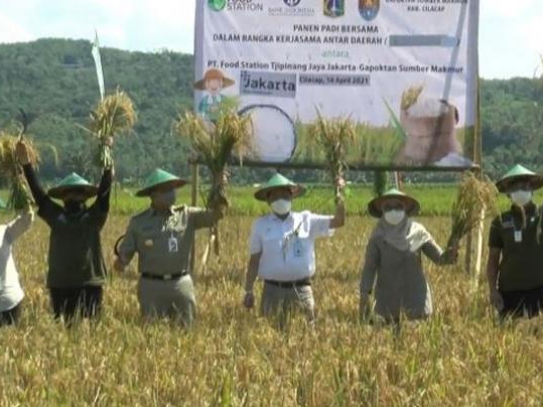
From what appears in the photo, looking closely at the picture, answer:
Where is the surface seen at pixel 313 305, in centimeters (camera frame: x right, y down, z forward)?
(34, 81, 914)

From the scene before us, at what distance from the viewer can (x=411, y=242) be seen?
866 cm

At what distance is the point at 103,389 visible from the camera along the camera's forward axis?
20.1 feet

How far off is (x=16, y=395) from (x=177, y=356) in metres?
1.37

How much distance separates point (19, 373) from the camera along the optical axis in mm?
6536

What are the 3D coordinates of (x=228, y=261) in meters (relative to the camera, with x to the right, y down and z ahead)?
(-0.56, 0.75, 14.98)

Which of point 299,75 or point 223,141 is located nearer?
point 223,141

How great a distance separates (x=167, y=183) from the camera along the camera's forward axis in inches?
345

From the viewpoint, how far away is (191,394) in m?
6.00

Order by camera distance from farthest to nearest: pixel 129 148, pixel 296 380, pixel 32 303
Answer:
pixel 129 148
pixel 32 303
pixel 296 380

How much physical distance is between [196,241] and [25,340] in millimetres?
9135

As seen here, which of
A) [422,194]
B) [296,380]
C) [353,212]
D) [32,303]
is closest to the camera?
[296,380]

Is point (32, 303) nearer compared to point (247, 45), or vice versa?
point (32, 303)

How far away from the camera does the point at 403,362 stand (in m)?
6.93

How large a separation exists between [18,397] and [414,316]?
359 cm

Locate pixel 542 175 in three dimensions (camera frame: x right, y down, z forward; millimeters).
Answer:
(2174, -222, 9251)

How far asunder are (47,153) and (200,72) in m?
3.32

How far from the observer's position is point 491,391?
20.4ft

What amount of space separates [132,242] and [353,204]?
27.8 metres

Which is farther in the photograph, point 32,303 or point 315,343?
point 32,303

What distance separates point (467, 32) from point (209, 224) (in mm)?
5525

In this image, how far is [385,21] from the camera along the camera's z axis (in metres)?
13.4

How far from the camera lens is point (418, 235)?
28.6 ft
